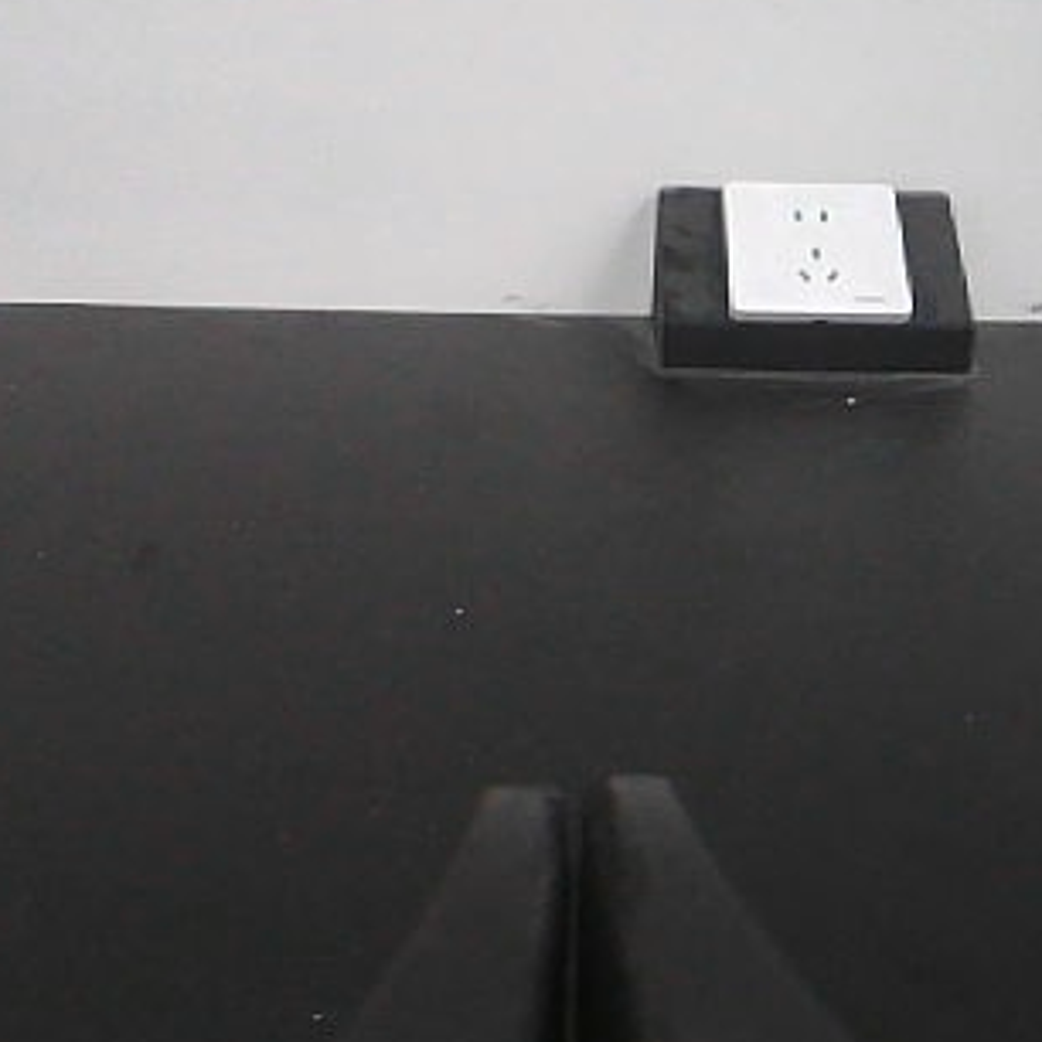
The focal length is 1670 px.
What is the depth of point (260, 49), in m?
0.823
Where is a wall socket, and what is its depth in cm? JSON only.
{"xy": [808, 250], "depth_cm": 80.6}
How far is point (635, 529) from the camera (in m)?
0.619
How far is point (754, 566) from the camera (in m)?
0.591
